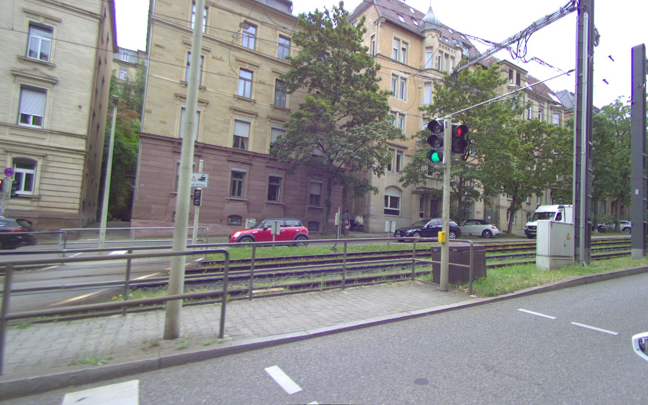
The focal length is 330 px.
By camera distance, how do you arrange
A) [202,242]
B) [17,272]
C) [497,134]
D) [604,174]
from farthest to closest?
[604,174] → [497,134] → [17,272] → [202,242]

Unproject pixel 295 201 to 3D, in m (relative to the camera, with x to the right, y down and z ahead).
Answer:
(-2.32, -0.23, 24.93)

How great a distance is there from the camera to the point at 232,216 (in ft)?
73.9

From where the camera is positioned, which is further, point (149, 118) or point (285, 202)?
point (285, 202)

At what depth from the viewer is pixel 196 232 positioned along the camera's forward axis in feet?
69.7

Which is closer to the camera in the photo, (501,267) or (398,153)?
(501,267)

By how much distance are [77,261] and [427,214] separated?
2793 cm

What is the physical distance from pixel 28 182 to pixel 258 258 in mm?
19198

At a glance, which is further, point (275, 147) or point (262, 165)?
point (262, 165)

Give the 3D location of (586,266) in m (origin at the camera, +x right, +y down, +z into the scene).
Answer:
(6.33, 1.43, 8.08)

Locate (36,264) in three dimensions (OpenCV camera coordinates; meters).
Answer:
(-7.74, 1.51, 8.86)

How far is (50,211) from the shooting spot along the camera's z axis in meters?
17.6

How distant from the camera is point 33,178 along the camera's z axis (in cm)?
1729

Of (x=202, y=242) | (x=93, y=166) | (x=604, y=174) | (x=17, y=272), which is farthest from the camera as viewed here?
(x=604, y=174)

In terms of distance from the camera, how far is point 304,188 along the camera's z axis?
25.3 meters

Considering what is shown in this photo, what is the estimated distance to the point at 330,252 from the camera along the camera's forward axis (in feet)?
40.5

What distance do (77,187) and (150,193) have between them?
3562 mm

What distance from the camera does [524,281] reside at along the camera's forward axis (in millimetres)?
6528

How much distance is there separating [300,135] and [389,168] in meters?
13.6

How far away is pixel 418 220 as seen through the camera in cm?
3094

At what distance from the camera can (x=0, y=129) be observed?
16.7m

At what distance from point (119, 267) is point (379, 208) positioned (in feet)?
75.0

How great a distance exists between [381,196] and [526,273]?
73.1 feet
